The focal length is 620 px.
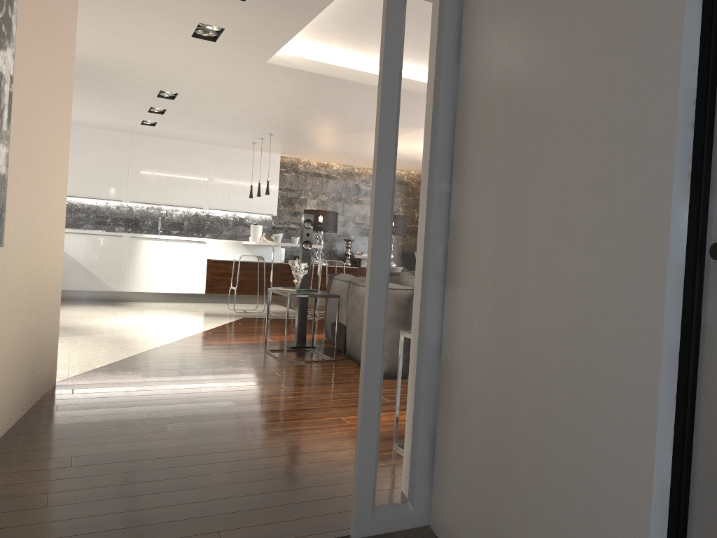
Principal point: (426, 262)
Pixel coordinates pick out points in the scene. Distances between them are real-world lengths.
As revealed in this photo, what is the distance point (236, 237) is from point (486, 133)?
360 inches

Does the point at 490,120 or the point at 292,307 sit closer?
the point at 490,120

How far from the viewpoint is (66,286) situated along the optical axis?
28.1ft

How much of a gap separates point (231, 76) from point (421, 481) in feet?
15.7

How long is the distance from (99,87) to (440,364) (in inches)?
238

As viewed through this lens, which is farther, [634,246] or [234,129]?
[234,129]

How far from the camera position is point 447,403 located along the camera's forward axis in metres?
2.03

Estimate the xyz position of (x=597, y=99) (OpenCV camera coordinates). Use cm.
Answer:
(37, -35, 132)

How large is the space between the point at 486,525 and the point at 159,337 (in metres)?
4.98

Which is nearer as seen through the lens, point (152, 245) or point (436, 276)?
point (436, 276)

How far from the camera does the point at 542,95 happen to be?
155 cm

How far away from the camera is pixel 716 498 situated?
3.36ft

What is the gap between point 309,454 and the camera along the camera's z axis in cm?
280

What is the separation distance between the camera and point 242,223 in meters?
10.4

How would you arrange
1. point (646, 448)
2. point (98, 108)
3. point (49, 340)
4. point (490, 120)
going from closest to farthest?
point (646, 448) < point (490, 120) < point (49, 340) < point (98, 108)

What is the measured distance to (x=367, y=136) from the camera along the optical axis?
8314 millimetres

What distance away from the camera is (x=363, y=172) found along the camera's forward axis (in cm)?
1147

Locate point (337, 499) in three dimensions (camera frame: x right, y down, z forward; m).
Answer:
(-0.33, 0.88, 2.30)

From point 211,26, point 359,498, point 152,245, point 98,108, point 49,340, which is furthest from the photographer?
point 152,245

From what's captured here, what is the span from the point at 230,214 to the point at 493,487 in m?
9.38

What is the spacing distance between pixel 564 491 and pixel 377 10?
155 inches

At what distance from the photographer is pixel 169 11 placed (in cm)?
424

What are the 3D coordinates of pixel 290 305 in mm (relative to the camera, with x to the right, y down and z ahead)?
(-2213, 701, 10072)
